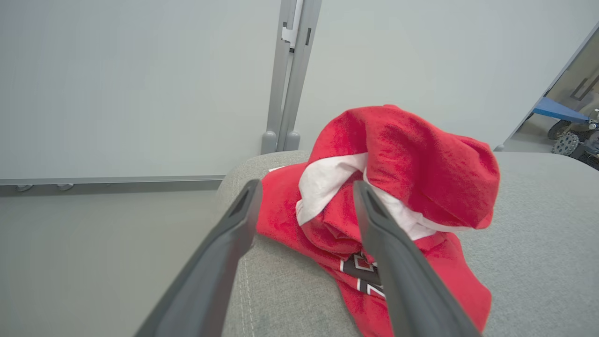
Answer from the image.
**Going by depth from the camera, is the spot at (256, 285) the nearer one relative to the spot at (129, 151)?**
yes

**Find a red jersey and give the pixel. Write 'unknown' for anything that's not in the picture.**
(421, 159)

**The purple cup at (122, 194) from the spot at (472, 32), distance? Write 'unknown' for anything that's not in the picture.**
unknown

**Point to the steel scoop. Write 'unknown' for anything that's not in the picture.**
unknown

